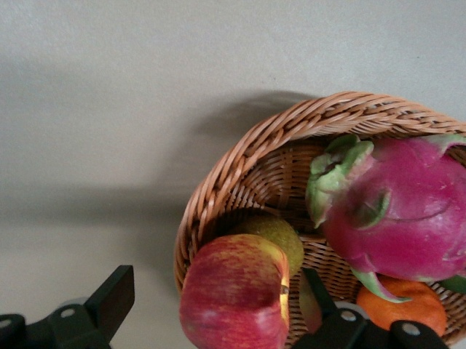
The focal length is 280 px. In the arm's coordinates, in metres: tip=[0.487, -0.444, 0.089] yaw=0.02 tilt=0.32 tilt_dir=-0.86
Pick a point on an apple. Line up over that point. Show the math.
Apple: at (233, 299)
Spot straight below the gripper: (217, 284)
Error right in the picture: about 0.005 m
Error up in the picture: about 0.008 m (measured parallel to the ground, though from here the point appears below the landing spot)
Picture right, in the arm's axes = (cos(yaw), sin(yaw)) = (cos(0.02), sin(0.02)) = (1.000, 0.020)
Picture up, in the arm's axes = (-sin(yaw), cos(yaw)) = (-0.020, 1.000)
Move = error right * picture right + error up * picture up = 0.005 * (1.000, 0.020) + 0.008 * (-0.020, 1.000) = (0.005, 0.008) m
Target = tip + move = (0.487, -0.444) + (0.005, 0.008) = (0.492, -0.436) m
Distance to move = sqrt(0.005^2 + 0.008^2) = 0.009 m
Lined up to begin with (within 0.02 m)? 0.009 < 0.02, so yes
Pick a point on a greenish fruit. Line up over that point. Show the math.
Greenish fruit: at (280, 233)
Spot straight below the gripper: (217, 284)
Error right in the picture: about 0.054 m
Error up in the picture: about 0.004 m
Picture right, in the arm's axes = (cos(yaw), sin(yaw)) = (cos(0.02), sin(0.02)) = (1.000, 0.020)
Picture up, in the arm's axes = (-sin(yaw), cos(yaw)) = (-0.020, 1.000)
Move = error right * picture right + error up * picture up = 0.054 * (1.000, 0.020) + 0.004 * (-0.020, 1.000) = (0.054, 0.005) m
Target = tip + move = (0.487, -0.444) + (0.054, 0.005) = (0.541, -0.439) m
Distance to move = sqrt(0.054^2 + 0.005^2) = 0.054 m
Lined up to begin with (within 0.02 m)? 0.054 >= 0.02, so no
